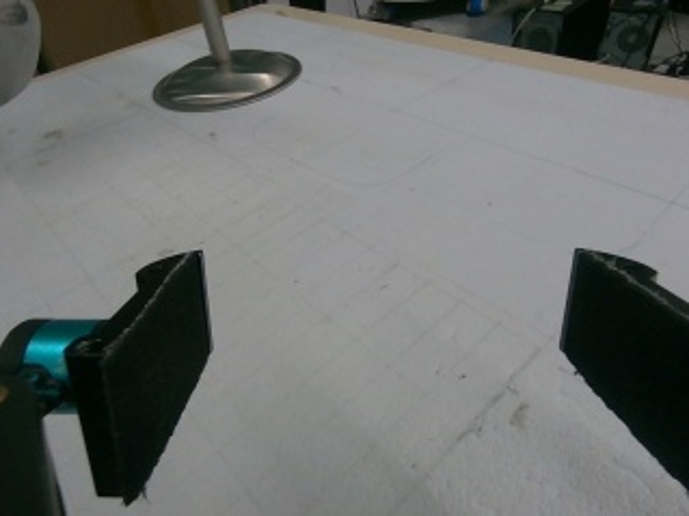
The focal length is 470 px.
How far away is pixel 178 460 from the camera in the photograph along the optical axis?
17.1 centimetres

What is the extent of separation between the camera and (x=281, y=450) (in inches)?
6.71

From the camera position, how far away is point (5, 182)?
1.158ft

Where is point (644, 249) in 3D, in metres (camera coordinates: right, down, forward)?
(0.145, -0.004, 0.228)

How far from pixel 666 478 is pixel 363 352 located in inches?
4.35

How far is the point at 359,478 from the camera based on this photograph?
6.29 inches

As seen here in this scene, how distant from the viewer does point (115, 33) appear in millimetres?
1433

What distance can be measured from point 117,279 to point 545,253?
8.81 inches

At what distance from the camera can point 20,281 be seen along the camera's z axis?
0.260 metres

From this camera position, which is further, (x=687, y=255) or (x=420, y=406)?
(x=687, y=255)

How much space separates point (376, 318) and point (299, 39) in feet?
1.426

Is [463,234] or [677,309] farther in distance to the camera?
[463,234]

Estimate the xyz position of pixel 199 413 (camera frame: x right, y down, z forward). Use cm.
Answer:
(-5.7, 6.2, 18.5)

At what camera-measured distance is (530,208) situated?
261 mm

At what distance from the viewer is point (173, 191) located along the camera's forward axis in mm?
317

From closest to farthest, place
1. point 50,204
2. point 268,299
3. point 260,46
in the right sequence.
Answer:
point 268,299 < point 50,204 < point 260,46

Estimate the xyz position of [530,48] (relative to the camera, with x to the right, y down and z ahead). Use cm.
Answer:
(60.2, -67.9, 152.5)

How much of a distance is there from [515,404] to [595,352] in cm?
8.9

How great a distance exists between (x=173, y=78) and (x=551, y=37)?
1374 mm

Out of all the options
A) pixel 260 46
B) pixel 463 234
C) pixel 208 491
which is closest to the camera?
pixel 208 491

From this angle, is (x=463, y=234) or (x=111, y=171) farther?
(x=111, y=171)

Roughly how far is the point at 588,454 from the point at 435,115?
10.51 inches

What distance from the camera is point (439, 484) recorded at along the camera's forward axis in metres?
0.155
